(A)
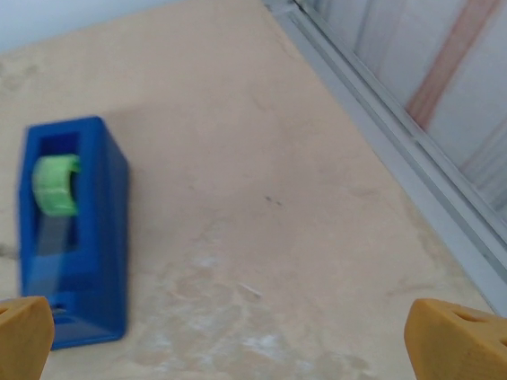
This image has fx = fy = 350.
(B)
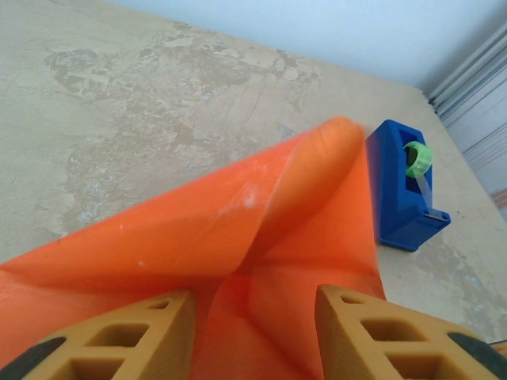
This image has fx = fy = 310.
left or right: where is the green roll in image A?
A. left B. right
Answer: A
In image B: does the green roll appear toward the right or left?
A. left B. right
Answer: B
